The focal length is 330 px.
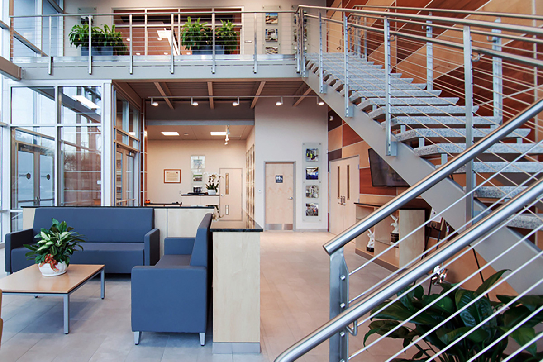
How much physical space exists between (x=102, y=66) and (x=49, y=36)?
1.22 m

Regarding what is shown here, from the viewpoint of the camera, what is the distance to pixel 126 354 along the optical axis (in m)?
2.53

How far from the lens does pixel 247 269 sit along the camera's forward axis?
2631mm

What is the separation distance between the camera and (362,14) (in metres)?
3.43

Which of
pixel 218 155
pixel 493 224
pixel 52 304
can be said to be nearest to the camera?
pixel 493 224

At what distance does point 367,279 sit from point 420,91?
2655mm

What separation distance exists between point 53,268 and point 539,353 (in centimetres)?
387

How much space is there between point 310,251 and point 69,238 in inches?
174

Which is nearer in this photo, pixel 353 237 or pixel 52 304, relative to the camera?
pixel 353 237

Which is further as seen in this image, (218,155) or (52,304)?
(218,155)

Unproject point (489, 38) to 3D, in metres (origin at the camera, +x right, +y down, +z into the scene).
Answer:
(2.20, -1.44, 3.29)

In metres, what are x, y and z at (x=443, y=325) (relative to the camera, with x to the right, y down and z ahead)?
(0.78, 0.66, 1.49)

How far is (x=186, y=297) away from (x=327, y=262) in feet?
11.5

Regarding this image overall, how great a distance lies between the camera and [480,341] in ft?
4.33

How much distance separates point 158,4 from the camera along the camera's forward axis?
9328 mm

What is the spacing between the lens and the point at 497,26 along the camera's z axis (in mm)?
1828

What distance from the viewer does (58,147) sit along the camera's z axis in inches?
257

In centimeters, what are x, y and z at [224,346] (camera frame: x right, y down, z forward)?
(-38, 133, 261)

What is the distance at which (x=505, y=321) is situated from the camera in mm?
1337

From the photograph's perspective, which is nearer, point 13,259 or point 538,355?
point 538,355

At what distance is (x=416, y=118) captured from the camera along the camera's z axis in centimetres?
301

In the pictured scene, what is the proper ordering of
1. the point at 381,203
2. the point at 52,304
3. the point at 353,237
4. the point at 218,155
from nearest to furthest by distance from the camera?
the point at 353,237 < the point at 52,304 < the point at 381,203 < the point at 218,155

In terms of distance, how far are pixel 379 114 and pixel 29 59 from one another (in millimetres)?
7000
